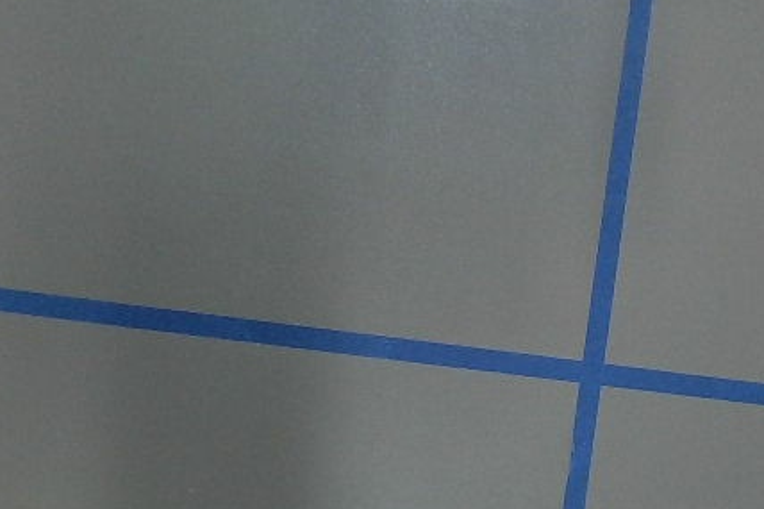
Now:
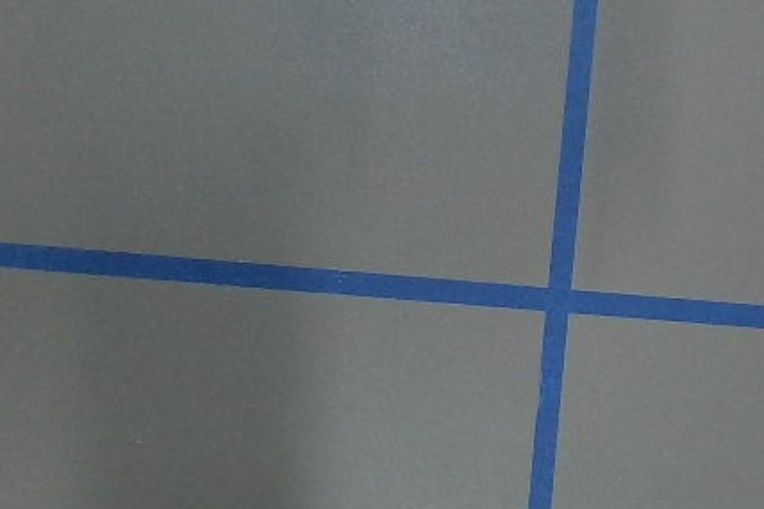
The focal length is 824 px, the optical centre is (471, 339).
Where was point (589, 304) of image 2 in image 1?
[621, 378]
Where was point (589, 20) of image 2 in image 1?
[632, 115]
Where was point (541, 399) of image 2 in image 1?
[572, 464]
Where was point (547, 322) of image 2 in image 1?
[580, 393]
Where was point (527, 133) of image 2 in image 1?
[570, 216]
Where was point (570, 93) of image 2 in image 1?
[611, 181]
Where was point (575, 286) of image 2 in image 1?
[609, 361]
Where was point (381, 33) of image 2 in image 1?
[439, 118]
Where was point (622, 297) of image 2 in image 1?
[651, 372]
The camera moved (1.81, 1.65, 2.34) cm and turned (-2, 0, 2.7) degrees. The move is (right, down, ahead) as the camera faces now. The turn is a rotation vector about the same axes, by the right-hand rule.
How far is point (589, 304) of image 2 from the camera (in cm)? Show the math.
Match in image 1: (621, 378)
Lens distortion: small
Corrected for the turn = (621, 378) rotated by (2, 0, -2.7) degrees = (622, 342)
Shift in y = 342 - 304 = 38 px
Pixels from centre = 342 - 339 = 3 px
Depth = (focal length × move down - pixels from centre × move ahead) / shift = (824 × 1.65 - 3 × 2.34) / 38 = (1359.6 - 7.02) / 38 = 1352.58 / 38 = 35.6 cm
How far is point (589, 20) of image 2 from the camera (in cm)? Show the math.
Match in image 1: (632, 115)
Lens distortion: small
Corrected for the turn = (632, 115) rotated by (2, 0, -2.7) degrees = (622, 76)
Shift in y = 76 - 20 = 56 px
Pixels from centre = 76 - 339 = -263 px
Depth = (focal length × move down - pixels from centre × move ahead) / shift = (824 × 1.65 - (-263) × 2.34) / 56 = (1359.6 - (-615.42)) / 56 = 1975.02 / 56 = 35.3 cm
